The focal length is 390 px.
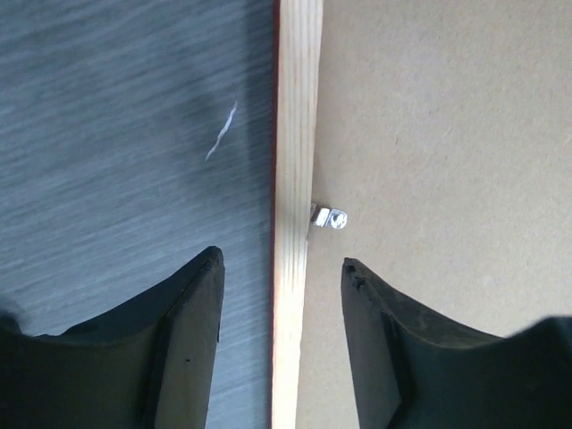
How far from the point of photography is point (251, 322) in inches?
8.06

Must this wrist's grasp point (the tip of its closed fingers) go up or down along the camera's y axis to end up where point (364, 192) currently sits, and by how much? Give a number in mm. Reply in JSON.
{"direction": "up", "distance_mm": 28}

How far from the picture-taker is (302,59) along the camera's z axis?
125 mm

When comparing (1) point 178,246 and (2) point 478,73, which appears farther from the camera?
(1) point 178,246

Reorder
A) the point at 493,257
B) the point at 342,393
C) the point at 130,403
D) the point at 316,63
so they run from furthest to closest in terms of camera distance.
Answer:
the point at 342,393 > the point at 493,257 > the point at 316,63 > the point at 130,403

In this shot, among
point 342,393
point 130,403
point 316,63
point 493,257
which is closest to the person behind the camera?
point 130,403

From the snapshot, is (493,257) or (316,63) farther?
(493,257)

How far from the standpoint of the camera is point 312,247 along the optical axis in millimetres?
176

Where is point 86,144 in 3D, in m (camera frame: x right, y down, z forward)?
(-0.076, -0.027, 0.146)

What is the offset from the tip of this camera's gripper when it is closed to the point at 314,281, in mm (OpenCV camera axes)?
(15, 14, 38)

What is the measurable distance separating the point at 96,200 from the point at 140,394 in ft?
0.377

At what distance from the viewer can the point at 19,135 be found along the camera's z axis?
0.141 m

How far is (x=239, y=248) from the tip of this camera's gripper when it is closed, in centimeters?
3.7

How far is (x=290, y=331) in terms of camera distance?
188mm

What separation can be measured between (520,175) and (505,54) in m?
0.058

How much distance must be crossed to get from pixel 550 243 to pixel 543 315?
54mm

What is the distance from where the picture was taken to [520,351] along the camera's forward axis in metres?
0.039

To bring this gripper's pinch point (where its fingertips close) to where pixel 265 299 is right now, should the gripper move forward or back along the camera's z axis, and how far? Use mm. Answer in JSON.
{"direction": "forward", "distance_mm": 49}

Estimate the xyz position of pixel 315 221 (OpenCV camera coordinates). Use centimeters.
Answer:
(1.3, 0.3, 16.8)

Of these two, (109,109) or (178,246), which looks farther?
(178,246)

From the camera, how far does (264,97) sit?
0.147m

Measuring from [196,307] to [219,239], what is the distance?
0.079 m

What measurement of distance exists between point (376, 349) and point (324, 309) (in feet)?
0.372

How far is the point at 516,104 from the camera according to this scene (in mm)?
158

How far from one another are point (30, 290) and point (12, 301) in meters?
0.011

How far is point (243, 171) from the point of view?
161mm

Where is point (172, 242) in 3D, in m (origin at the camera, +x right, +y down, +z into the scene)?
(-0.051, 0.013, 0.173)
